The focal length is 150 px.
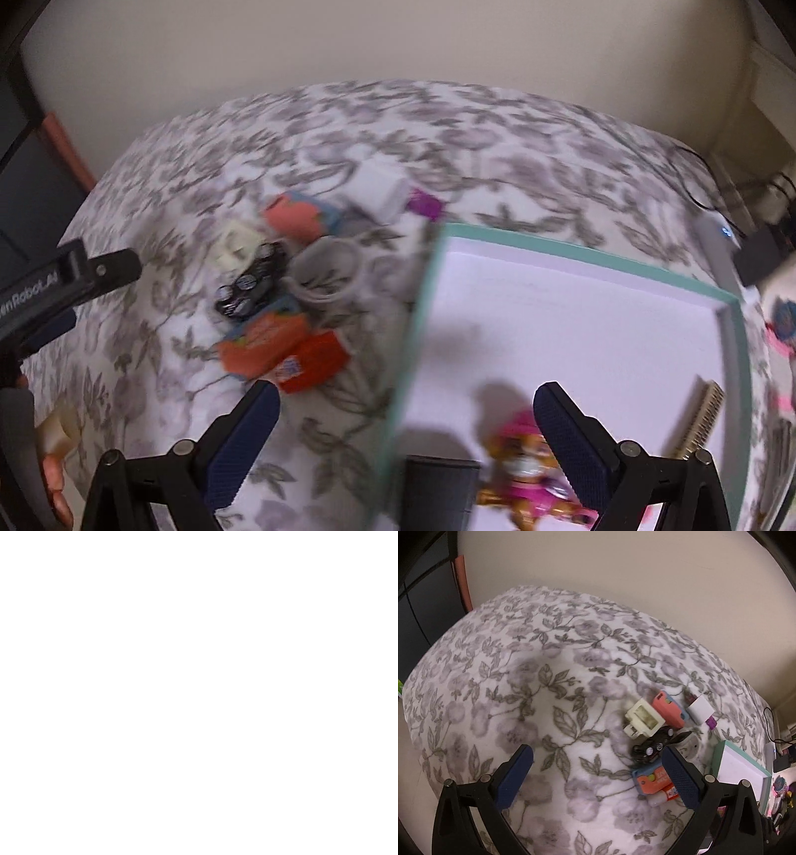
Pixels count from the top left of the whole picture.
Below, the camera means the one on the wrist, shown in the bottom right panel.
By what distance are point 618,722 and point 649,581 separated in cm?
42.6

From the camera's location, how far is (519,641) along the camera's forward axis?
296 mm

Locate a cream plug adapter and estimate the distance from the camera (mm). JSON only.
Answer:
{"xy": [644, 718], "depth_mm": 213}

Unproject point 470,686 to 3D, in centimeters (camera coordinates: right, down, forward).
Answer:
(-25.0, -3.2, 22.8)

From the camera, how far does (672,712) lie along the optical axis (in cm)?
22.6

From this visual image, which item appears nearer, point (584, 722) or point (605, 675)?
point (584, 722)

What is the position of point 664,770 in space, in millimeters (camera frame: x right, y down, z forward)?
(92, 93, 179)

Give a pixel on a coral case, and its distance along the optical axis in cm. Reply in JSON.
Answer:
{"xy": [668, 709], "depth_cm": 22.8}

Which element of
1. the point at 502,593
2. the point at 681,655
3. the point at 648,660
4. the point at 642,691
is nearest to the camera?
the point at 642,691

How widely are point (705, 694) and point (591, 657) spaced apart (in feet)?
0.861

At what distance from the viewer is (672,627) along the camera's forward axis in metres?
0.390

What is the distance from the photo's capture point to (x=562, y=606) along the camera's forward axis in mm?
383

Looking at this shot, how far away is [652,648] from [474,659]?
421 millimetres

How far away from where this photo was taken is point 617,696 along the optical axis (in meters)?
0.252

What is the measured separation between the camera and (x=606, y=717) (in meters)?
0.231

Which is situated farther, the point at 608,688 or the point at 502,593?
the point at 502,593

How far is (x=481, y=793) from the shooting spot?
0.160 feet

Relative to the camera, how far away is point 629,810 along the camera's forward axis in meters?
0.167

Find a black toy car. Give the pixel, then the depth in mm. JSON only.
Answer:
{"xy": [654, 748], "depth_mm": 184}

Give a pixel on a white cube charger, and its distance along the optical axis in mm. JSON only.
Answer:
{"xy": [699, 711], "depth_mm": 226}

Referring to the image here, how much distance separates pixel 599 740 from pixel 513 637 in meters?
0.300

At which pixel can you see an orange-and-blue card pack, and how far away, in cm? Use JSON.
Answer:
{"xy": [649, 780], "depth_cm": 17.3}

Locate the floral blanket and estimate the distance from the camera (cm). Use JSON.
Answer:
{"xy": [547, 685], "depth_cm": 24.6}
